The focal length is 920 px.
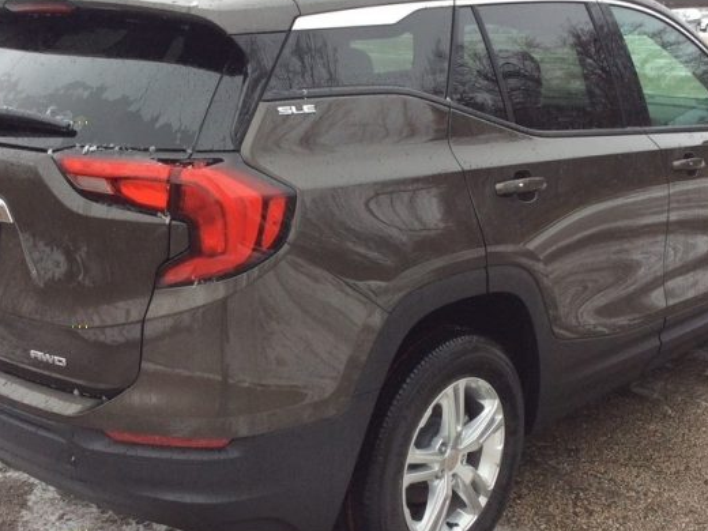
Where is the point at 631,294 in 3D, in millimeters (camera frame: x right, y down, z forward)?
(1015, 107, 3397)

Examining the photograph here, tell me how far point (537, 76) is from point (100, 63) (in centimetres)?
143

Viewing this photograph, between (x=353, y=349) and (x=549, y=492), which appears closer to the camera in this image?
(x=353, y=349)

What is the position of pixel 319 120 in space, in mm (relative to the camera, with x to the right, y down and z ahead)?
(-89, -371, 2359)

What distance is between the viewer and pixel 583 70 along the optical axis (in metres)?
3.31

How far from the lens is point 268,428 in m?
2.24

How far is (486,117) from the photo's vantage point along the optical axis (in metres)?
2.81

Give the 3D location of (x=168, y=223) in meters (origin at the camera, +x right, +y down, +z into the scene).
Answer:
(-0.43, -0.10, 2.15)

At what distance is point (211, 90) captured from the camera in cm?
227

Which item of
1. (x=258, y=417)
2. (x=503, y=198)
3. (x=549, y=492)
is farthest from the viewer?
(x=549, y=492)

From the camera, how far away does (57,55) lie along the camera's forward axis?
2.56 m

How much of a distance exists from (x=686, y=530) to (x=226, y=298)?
192cm

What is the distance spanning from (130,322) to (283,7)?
2.93ft

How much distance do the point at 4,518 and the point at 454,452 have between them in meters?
1.55

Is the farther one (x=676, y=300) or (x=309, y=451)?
(x=676, y=300)

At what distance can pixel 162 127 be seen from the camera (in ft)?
7.39

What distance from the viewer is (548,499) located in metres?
3.34

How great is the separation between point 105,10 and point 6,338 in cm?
91

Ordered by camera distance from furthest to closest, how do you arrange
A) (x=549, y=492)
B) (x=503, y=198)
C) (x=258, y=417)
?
1. (x=549, y=492)
2. (x=503, y=198)
3. (x=258, y=417)

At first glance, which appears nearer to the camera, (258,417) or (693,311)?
(258,417)

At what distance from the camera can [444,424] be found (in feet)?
9.01

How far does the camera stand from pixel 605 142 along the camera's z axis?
325cm

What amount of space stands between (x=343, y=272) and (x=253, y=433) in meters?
0.45
